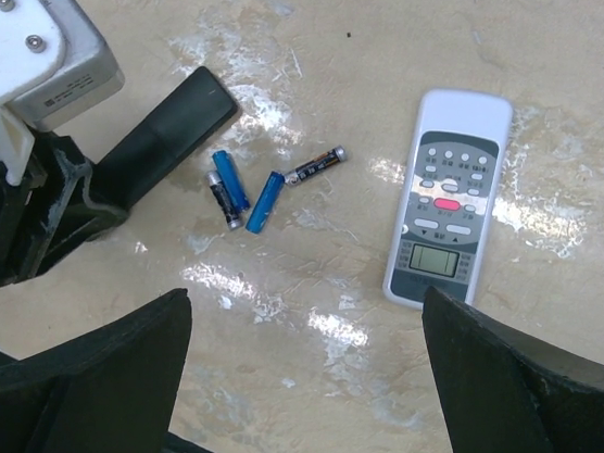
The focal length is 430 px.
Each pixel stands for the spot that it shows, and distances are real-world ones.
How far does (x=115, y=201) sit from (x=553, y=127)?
0.951 ft

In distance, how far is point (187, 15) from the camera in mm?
305

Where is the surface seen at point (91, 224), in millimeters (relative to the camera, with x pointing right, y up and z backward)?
(-136, 1, -277)

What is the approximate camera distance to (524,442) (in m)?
0.076

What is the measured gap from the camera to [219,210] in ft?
0.984

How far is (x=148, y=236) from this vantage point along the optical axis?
311 mm

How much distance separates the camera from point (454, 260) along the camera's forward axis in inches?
9.91

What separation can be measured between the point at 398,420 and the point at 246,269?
14.3 cm

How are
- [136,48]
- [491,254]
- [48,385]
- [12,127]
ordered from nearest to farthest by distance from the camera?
[48,385]
[12,127]
[491,254]
[136,48]

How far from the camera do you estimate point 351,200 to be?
28.1 cm

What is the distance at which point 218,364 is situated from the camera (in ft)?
0.983

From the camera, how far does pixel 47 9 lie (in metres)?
0.154

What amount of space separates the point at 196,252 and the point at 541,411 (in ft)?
0.856

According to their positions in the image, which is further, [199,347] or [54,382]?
[199,347]

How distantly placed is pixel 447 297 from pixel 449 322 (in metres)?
0.011

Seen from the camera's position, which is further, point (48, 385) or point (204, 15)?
point (204, 15)

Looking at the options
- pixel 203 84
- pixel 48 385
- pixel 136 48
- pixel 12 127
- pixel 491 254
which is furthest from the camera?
pixel 136 48

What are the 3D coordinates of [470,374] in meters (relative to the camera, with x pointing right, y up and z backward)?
(0.041, -0.036, -0.101)

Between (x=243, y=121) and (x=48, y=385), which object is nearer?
(x=48, y=385)

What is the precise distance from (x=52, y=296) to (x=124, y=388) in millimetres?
278

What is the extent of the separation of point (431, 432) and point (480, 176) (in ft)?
0.545

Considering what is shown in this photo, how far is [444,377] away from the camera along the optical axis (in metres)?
0.120

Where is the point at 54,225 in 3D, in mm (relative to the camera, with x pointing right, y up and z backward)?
(-125, 0, -217)
